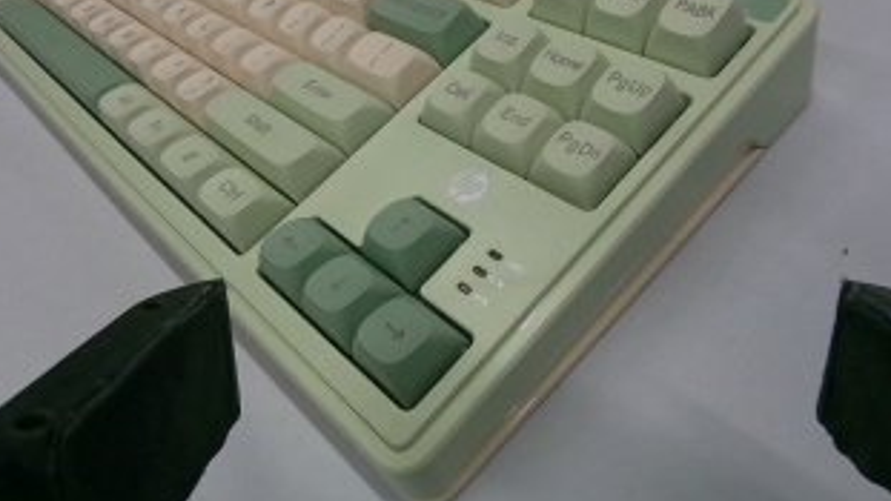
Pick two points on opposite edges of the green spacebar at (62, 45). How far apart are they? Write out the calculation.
True size ≈ 1.8 cm
Edge pixels: (43, 67), (75, 31)
Size in the image = √((75 − 43)² + (67 − 31)²) = 48 px
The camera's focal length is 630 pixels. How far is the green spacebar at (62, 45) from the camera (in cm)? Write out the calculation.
Distance = focal length × true size ÷ size in the image = 630 × 1.8 ÷ 48 = 23.6 cm
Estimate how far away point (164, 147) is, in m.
0.180
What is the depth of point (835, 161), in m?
0.160
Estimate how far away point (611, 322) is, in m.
0.144
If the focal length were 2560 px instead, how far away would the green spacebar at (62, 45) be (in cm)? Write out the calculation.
Distance = focal length × true size ÷ size in the image = 2560 × 1.8 ÷ 48 = 96.0 cm
